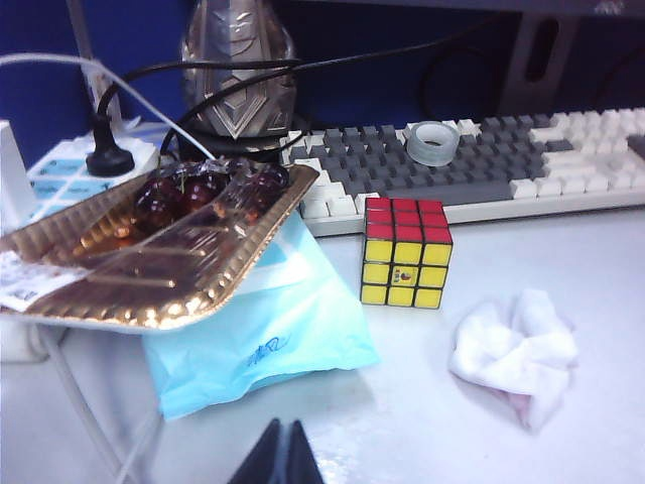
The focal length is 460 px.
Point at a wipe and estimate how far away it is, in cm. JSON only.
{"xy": [292, 322], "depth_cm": 24.9}
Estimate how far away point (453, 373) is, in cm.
27.5
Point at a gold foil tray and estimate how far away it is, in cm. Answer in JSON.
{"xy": [162, 282], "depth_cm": 18.9}
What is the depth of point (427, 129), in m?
0.437
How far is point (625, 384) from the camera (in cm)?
27.1
